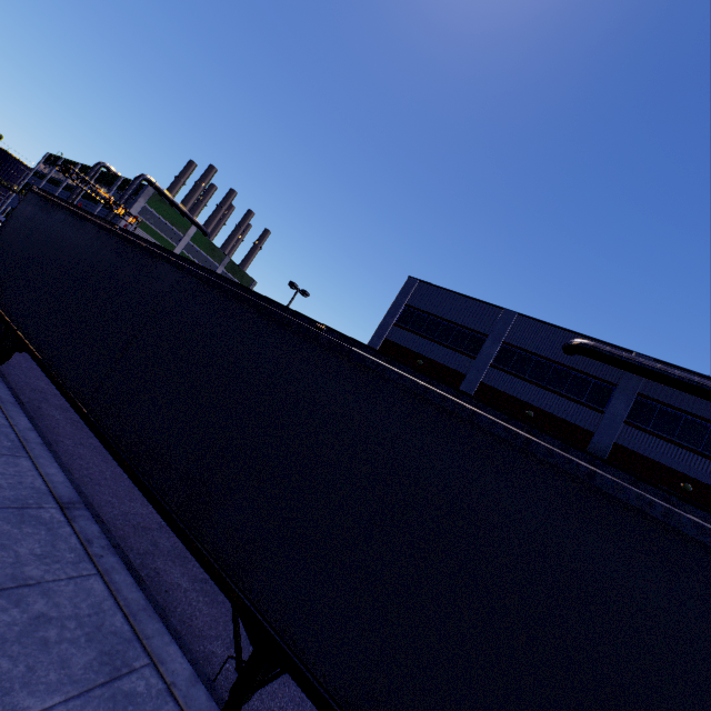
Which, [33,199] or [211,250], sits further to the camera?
[211,250]

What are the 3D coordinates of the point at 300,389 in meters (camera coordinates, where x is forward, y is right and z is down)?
(4.03, -0.62, 0.38)

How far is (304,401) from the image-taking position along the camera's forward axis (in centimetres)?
395

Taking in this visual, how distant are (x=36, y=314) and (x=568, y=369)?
25.2 m

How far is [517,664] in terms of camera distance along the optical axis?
2520 millimetres

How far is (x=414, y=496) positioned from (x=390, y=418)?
746 millimetres

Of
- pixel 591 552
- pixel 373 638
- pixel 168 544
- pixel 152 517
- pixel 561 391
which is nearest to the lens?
pixel 591 552

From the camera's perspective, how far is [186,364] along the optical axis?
4855mm

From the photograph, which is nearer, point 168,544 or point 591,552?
point 591,552

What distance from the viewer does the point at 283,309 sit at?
462 cm

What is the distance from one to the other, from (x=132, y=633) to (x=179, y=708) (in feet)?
2.87

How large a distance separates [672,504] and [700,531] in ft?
0.64

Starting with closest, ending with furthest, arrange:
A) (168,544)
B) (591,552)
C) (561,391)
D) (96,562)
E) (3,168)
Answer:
(591,552) < (96,562) < (168,544) < (561,391) < (3,168)

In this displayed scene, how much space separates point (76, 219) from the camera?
778 cm

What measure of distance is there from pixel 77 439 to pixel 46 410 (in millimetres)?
1154

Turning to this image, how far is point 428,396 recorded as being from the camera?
11.3ft

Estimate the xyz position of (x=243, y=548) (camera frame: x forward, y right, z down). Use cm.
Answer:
(359, -113, 194)

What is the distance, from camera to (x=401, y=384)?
3594mm

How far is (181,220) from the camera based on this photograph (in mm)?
54594

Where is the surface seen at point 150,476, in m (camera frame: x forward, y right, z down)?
(4.37, -2.52, 1.48)

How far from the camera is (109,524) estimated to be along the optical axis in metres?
5.39

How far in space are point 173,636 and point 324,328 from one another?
4005mm

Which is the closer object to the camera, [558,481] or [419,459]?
[558,481]
